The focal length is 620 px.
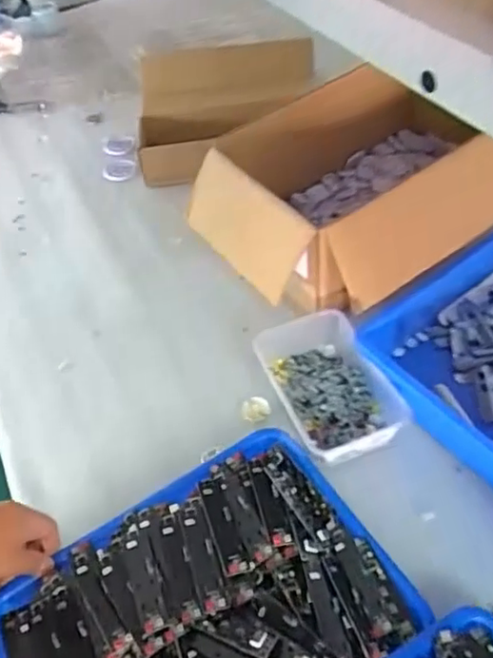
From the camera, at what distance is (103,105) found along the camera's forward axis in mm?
1171

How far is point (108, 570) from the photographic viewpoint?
558 millimetres

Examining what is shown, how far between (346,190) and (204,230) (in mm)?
258

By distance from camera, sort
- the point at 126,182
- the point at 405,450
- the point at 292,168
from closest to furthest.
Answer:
the point at 405,450 → the point at 292,168 → the point at 126,182

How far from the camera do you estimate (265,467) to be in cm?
61.6

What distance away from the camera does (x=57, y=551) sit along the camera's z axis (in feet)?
1.96

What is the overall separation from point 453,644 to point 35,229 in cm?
79.3

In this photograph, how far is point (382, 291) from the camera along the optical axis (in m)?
0.70

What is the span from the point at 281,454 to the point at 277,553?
0.11 meters

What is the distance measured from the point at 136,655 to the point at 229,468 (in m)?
0.18

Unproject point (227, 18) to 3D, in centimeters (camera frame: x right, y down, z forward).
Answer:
(-4.0, -67.1, 129.5)

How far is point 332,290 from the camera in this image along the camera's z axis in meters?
0.76

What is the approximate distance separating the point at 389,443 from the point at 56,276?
0.53 meters

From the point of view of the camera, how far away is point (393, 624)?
53.4 cm

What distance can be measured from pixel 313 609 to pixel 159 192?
67.4 cm

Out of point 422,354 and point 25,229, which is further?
point 25,229

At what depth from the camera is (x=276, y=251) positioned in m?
0.69

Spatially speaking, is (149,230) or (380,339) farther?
(149,230)

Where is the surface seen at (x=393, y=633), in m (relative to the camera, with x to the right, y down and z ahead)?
(0.122, 0.252, 0.530)

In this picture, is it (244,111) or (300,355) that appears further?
(244,111)

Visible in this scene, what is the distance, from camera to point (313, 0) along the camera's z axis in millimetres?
504

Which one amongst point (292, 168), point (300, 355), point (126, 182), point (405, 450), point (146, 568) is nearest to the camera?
point (146, 568)

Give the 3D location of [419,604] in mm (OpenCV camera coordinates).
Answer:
(149, 238, 553)
